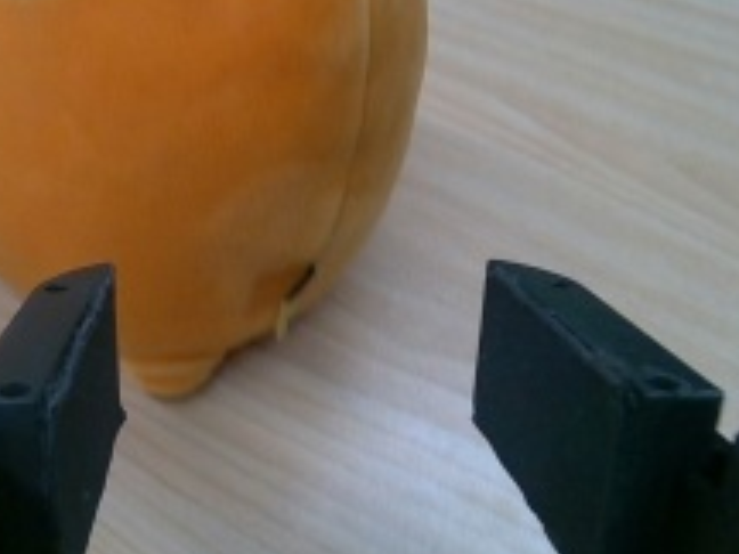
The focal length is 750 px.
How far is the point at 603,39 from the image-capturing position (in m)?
0.312

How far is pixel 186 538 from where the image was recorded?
6.70 inches

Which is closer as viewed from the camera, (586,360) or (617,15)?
(586,360)

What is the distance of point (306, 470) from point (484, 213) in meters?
0.104

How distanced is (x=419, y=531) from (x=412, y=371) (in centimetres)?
4.3

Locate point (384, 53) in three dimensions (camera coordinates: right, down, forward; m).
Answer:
(0.002, -0.039, 0.131)

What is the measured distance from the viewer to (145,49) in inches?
4.81

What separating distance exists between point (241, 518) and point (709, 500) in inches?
4.81

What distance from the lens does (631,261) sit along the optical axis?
0.789ft

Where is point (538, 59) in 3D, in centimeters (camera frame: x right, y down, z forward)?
(6.3, -8.4, 30.0)

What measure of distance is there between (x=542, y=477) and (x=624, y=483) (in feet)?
0.048

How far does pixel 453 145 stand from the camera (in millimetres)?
265

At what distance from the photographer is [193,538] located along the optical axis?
0.559ft

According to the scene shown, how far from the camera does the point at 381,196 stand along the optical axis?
0.169 metres

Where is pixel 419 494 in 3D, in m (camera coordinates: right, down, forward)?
(0.011, 0.052, 0.185)

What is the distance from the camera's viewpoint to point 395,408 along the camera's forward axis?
199mm

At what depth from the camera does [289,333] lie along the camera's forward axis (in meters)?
0.208

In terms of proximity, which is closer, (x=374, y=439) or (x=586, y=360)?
(x=586, y=360)

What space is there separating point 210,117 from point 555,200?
15.2cm

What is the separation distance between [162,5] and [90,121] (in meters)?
0.025

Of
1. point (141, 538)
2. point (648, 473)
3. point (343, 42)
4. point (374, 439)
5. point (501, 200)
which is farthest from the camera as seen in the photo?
point (501, 200)

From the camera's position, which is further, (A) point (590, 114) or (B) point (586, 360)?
(A) point (590, 114)

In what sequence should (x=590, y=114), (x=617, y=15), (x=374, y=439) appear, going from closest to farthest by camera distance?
(x=374, y=439)
(x=590, y=114)
(x=617, y=15)
